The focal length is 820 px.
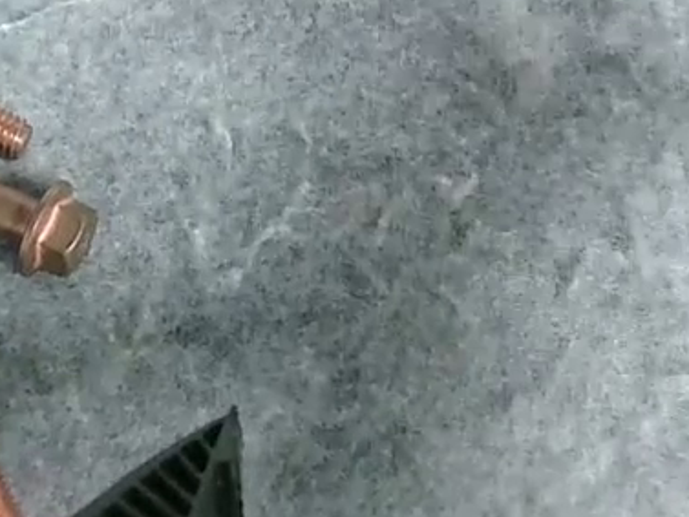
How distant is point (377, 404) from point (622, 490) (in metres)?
0.064

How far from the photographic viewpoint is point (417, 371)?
7.47 inches

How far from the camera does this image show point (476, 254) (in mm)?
202

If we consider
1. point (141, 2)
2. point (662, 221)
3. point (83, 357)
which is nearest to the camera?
point (83, 357)

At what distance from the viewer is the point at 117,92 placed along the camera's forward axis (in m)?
0.185

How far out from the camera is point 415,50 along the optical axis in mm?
212

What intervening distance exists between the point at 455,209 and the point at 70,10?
100 millimetres

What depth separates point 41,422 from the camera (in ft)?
0.529

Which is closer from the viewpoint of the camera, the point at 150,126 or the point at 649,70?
the point at 150,126

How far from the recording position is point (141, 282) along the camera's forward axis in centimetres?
17.5

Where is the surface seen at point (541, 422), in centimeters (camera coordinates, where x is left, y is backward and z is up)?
(-4.6, -19.6, -3.9)

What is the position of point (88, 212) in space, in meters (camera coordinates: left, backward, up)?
(0.052, -0.166, 0.009)

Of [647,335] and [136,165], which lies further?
[647,335]

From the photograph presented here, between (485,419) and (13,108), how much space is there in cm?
12.6

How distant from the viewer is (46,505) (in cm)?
15.8

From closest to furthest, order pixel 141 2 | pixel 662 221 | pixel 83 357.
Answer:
1. pixel 83 357
2. pixel 141 2
3. pixel 662 221

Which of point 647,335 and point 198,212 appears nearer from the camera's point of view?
point 198,212

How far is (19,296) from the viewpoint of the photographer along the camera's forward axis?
6.55 inches

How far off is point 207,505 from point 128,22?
12.2cm

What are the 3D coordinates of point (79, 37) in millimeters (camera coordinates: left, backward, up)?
(59, -186, 49)

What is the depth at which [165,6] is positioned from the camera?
19.4 cm

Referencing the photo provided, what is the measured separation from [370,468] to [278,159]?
73mm
